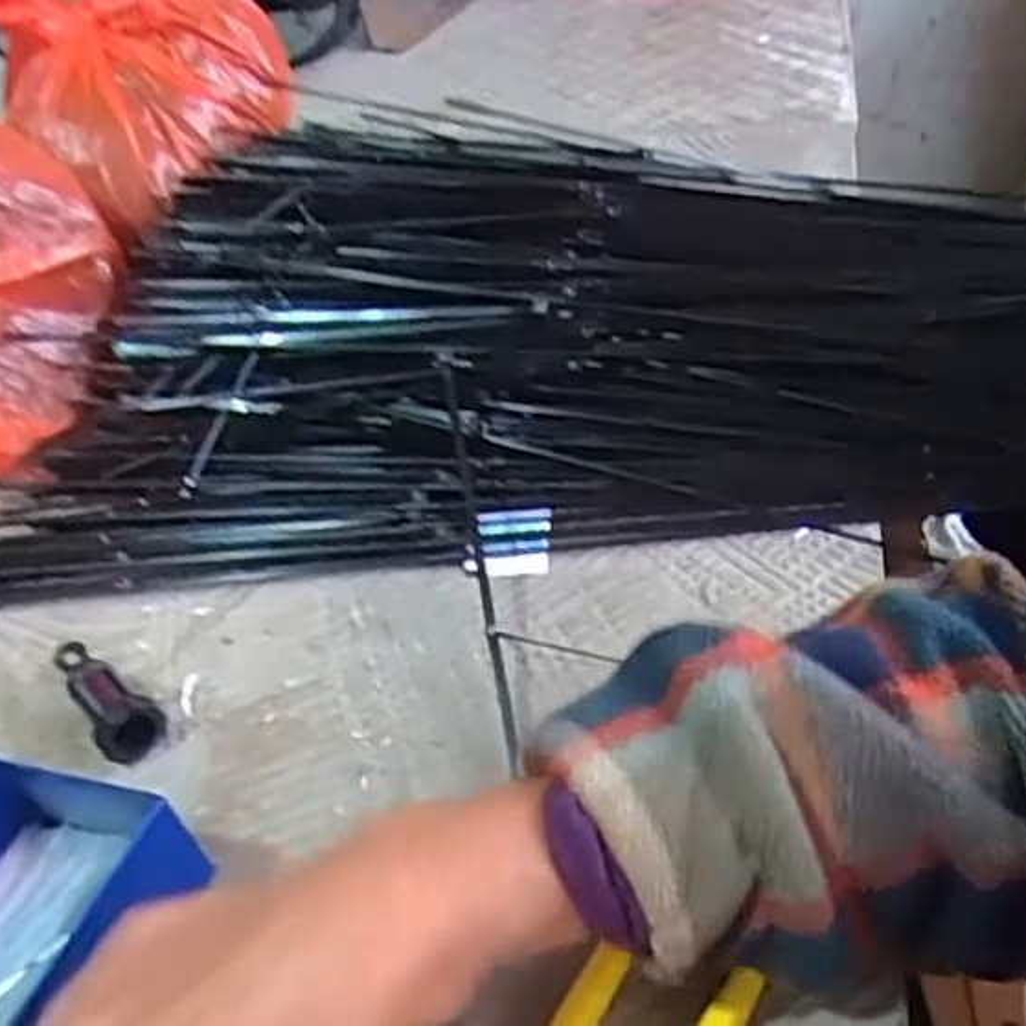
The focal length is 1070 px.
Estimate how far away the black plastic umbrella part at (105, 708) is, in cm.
41.2
